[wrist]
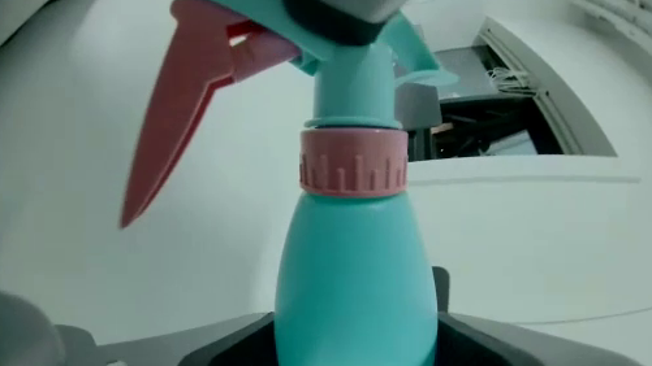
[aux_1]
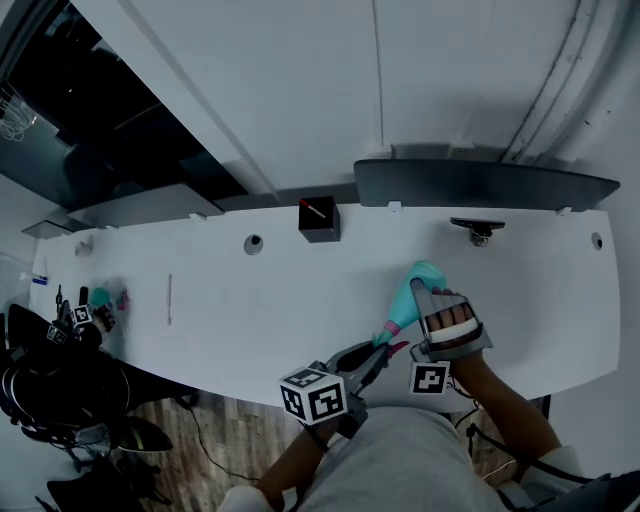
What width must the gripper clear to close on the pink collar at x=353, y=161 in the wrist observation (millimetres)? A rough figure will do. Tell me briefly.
Best guess: 22 mm.
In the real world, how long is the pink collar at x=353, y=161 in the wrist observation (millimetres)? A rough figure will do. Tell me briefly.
close to 38 mm
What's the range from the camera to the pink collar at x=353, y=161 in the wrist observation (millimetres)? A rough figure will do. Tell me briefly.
Looks like 60 mm.
